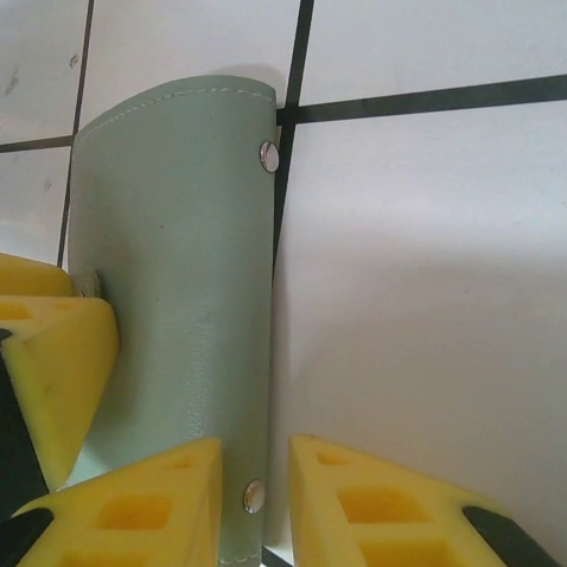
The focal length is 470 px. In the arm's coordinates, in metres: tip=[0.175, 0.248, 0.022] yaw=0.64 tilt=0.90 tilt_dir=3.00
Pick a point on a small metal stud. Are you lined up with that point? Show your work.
Small metal stud: pixel (267, 152)
Where the gripper would land if lowered straight down: (273, 454)
Offset right in the picture ≈ 0.001 m
Offset up in the picture ≈ 0.065 m
Picture right, in the arm's axes = (cos(yaw), sin(yaw)) = (cos(0.64), sin(0.64)) = (0.802, 0.597)
Picture up, in the arm's axes = (-sin(yaw), cos(yaw)) = (-0.597, 0.802)
Move = offset right × picture right + offset up × picture up = 0.001 × (0.802, 0.597) + 0.065 × (-0.597, 0.802) = (-0.038, 0.053) m
Goal = tip + move = (0.175, 0.248) + (-0.038, 0.053) = (0.137, 0.301) m
Length of the move = √((-0.038)² + 0.053²) = 0.065 m
Lined up (within 0.02 m)? 0.065 ≥ 0.02, so no
